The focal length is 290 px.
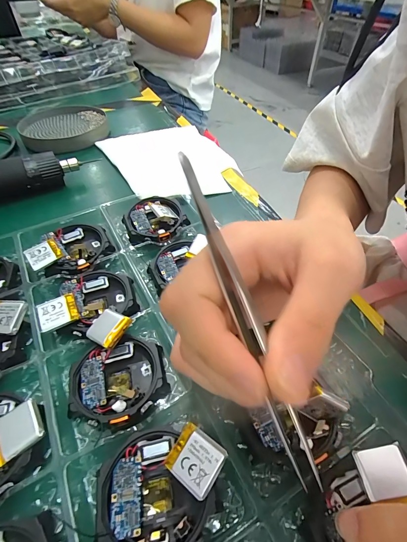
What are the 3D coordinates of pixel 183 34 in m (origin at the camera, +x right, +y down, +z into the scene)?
(-0.051, -0.583, 0.708)

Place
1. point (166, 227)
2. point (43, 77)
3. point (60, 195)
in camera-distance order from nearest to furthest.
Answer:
1. point (166, 227)
2. point (60, 195)
3. point (43, 77)

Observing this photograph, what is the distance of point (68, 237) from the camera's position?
23.9cm

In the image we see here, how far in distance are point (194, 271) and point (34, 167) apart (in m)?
0.261

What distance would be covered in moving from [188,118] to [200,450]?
0.945 m

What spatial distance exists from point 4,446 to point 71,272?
11.4 cm

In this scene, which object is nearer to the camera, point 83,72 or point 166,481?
point 166,481

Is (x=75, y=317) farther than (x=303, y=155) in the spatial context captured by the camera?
No

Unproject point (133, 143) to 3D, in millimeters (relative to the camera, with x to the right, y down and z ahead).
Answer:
(-99, -179, 403)

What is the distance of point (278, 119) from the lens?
230.0 cm

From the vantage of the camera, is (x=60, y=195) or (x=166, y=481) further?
(x=60, y=195)

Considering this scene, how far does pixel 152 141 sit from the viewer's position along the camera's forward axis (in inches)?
16.16

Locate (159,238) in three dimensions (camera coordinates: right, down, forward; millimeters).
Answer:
(-36, -27, 238)

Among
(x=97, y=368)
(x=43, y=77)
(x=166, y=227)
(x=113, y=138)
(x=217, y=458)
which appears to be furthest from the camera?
(x=43, y=77)

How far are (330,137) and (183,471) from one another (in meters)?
0.291

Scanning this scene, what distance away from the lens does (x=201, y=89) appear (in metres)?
0.854

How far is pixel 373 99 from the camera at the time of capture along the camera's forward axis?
0.211m

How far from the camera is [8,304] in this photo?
0.184m

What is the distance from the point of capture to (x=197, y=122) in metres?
0.920

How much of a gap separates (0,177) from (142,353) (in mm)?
232

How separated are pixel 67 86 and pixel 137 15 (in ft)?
1.072

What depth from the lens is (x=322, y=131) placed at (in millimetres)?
277

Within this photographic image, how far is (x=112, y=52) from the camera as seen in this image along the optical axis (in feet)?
1.717
